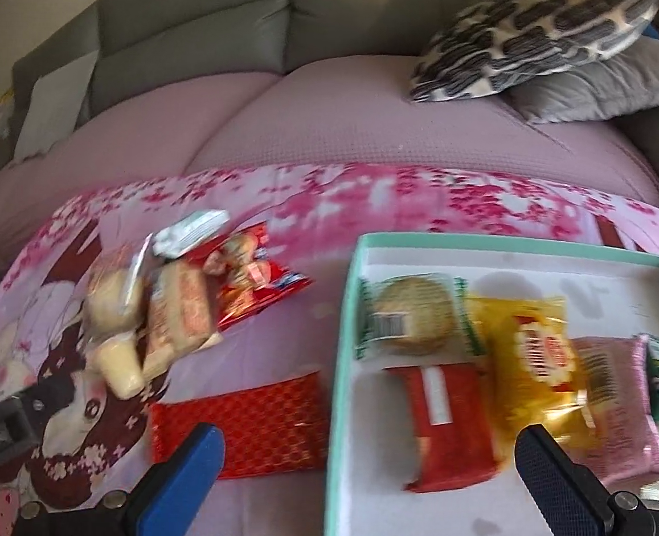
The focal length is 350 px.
Find the tray. Give the pixel, then the depth in millimeters. Write "not visible" for anything that's not in the picture. -> <337, 433>, 161 millimetres
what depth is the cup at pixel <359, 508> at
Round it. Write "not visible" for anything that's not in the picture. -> not visible
What's the z-distance of the point at <515, 224> from the camera? Roughly is fine. -> 283 millimetres.
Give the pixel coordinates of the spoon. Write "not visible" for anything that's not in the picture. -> not visible
